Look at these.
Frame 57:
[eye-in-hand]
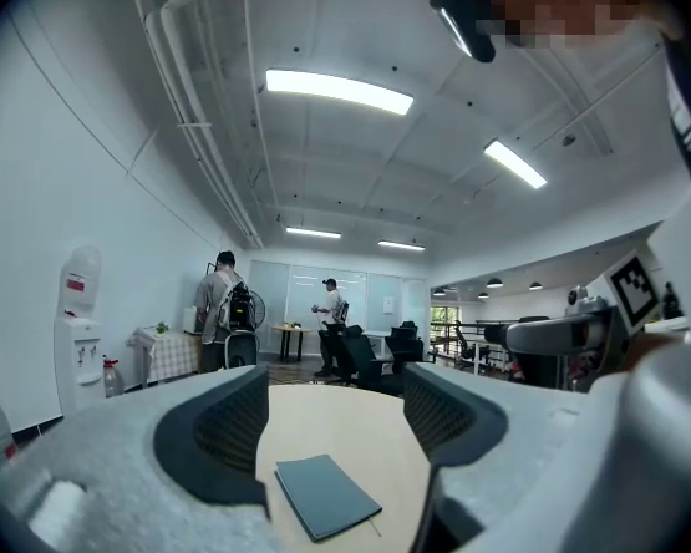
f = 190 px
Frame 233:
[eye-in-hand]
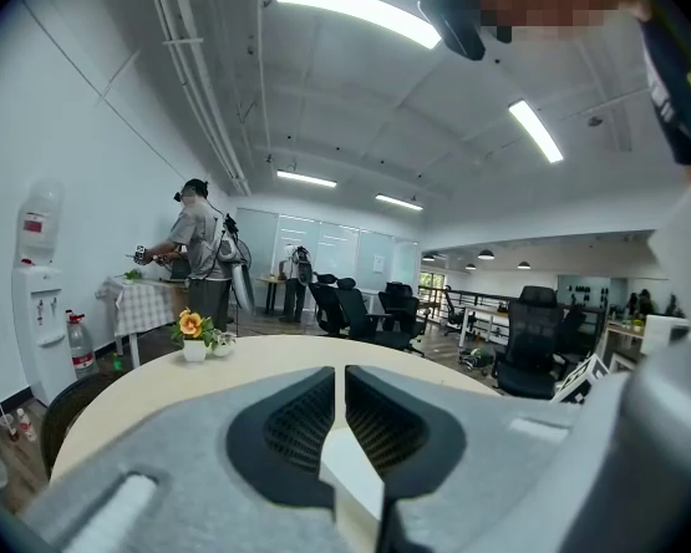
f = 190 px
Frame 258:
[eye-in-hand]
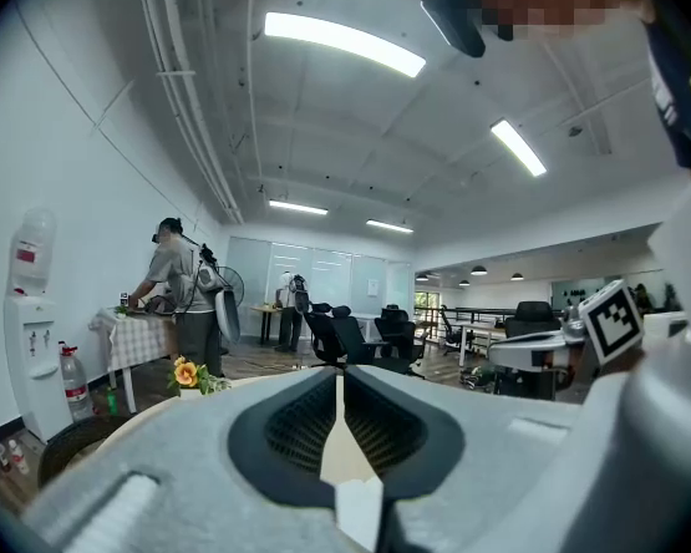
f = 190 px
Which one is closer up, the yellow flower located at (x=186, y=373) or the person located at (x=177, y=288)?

Should be the yellow flower.

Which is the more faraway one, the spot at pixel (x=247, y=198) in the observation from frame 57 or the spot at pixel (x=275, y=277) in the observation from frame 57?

I think the spot at pixel (x=275, y=277) in the observation from frame 57.

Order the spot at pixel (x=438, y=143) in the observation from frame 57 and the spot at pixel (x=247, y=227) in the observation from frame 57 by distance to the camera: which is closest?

It's the spot at pixel (x=438, y=143) in the observation from frame 57.

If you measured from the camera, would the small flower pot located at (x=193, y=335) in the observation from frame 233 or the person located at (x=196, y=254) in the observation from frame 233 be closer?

Closer: the small flower pot

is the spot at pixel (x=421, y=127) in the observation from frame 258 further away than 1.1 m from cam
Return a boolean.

True

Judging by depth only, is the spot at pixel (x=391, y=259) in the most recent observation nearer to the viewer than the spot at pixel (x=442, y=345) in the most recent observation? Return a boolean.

False

